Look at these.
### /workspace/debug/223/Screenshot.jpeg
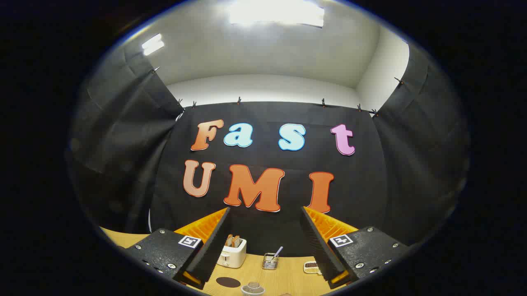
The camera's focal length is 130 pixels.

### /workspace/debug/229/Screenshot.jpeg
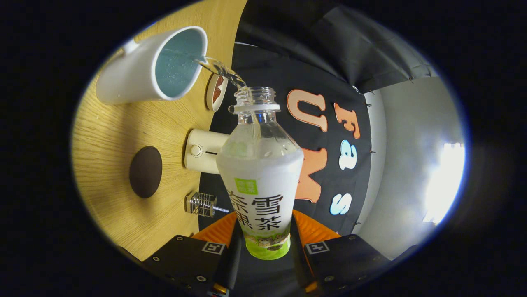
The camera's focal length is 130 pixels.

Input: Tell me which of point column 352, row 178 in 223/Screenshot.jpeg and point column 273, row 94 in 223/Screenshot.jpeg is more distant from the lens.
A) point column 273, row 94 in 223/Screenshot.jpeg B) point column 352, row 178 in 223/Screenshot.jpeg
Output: A)
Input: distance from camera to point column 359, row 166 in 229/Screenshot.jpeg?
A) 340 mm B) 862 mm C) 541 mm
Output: B)
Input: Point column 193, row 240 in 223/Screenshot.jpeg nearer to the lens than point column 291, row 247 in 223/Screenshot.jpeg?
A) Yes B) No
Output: A)
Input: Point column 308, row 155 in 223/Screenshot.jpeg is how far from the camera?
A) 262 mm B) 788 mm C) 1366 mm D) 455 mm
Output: B)
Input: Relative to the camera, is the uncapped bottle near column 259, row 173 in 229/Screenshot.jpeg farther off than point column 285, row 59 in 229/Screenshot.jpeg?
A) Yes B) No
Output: B)
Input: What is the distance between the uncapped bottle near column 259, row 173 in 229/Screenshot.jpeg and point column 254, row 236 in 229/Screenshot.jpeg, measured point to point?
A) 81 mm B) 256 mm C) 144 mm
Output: A)
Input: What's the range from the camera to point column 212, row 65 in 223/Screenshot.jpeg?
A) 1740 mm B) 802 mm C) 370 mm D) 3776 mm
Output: A)
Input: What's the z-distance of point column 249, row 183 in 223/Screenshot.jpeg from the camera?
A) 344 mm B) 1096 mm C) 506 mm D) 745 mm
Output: D)
